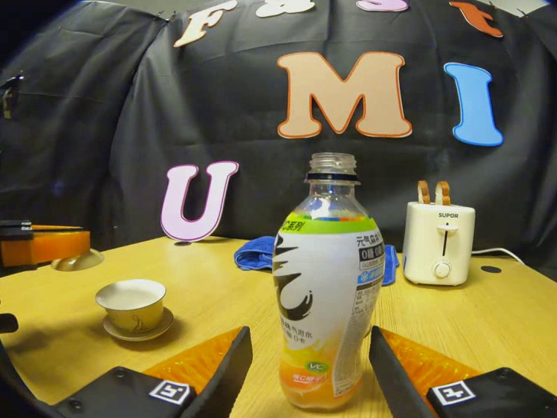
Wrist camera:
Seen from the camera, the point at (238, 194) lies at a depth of 80.0 centimeters.
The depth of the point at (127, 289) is 27.2 centimeters.
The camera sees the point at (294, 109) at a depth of 65.8 centimeters.
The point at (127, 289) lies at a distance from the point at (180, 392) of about 27.5 centimeters.
